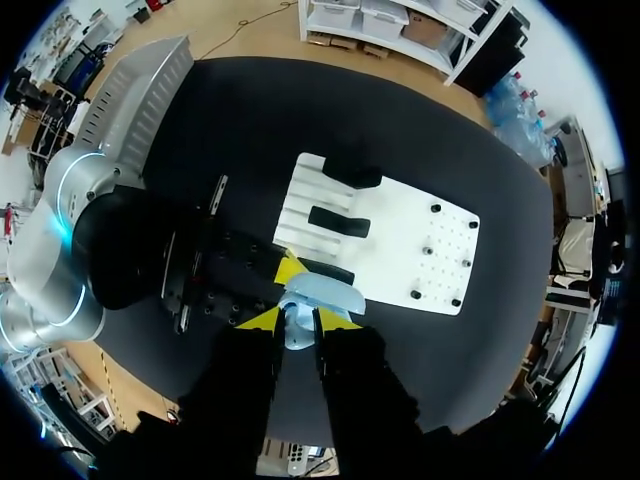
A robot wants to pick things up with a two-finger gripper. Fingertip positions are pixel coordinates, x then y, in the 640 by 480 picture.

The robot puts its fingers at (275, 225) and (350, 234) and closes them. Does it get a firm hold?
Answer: No

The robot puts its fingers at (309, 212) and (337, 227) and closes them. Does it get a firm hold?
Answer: No

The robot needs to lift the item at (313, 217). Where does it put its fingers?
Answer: [[331, 240], [340, 206]]

